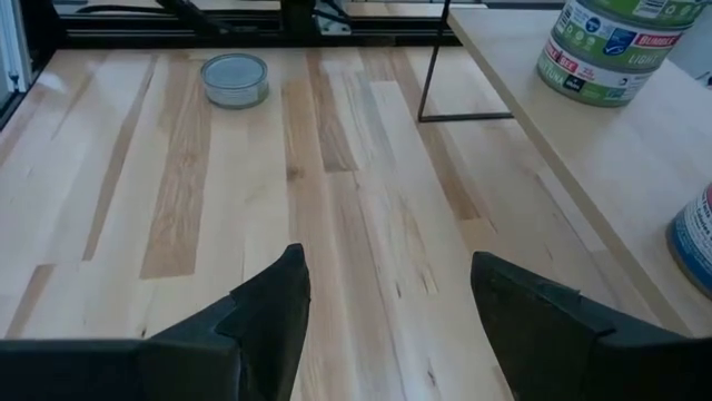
Query: State the lateral offset of the green-labelled tuna tin at pixel (596, 87) with respect to the gripper tips.
Result: It's 6.7 inches to the right.
Query: Looking through the gripper camera, what's the vertical distance between the gripper's aim line and the green-labelled tuna tin at pixel (596, 87)?
Result: 1.7 inches up relative to the gripper axis.
Query: 4 inches forward along the gripper axis — would that still leave it short of the green-labelled tuna tin at pixel (596, 87)? True or false?
Result: true
